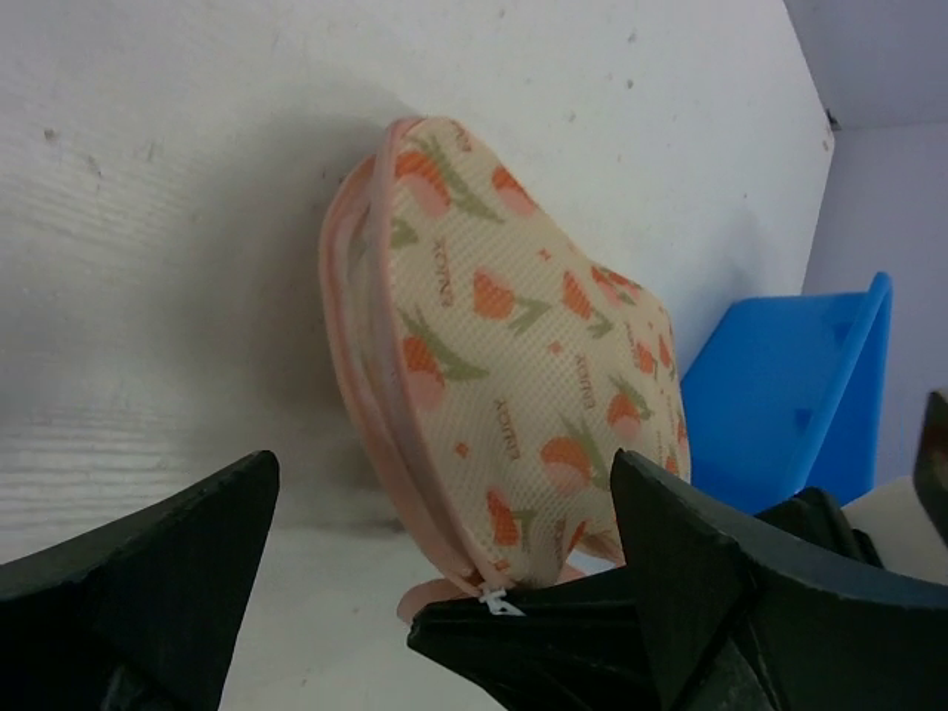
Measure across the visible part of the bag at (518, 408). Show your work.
Actual span ≈ 15.8 cm
Endpoints: (441, 119), (562, 569)
Span in the image = sqrt((562 - 441)^2 + (569 - 119)^2) = 466 px
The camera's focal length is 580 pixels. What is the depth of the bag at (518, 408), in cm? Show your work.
Depth = focal length * actual span / span in the image = 580 * 15.8 / 466 = 19.7 cm
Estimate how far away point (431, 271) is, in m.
0.181
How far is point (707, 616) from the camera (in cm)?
8.8
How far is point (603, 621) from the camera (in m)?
0.163
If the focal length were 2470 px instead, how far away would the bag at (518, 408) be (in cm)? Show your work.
Depth = focal length * actual span / span in the image = 2470 * 15.8 / 466 = 83.7 cm
